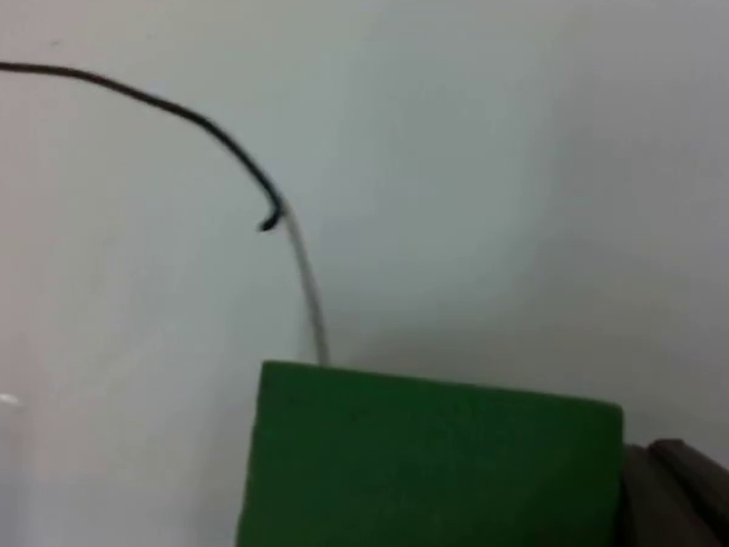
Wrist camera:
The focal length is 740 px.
Q1. Depth to the spot at (546, 233), please. Use inches.
A1. 6.3

Q2. what depth is the spot at (230, 423) at
Use inches.
A2. 6.2

Q3. Quick one: depth of the green cube located at (433, 469) (inches)?
A3. 3.8

Q4. What's the distance to the spot at (715, 261) from the camera position (inches)?
A4. 6.1

Q5. How long would a straight line from the spot at (230, 423) to the green cube located at (433, 469) be (inches)?
A5. 2.9

Q6. How far away from the viewer does the spot at (587, 490) sit (inches)?
A6. 3.8

Q7. Tell me how far into the scene the spot at (176, 447) sits, measured from the camera. Use inches.
A7. 6.2

